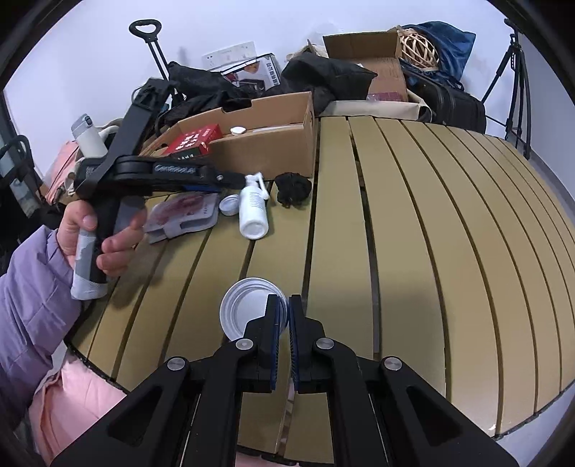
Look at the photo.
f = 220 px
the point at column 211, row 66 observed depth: 28.3 inches
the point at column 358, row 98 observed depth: 15.5 inches
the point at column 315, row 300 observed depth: 6.8 inches
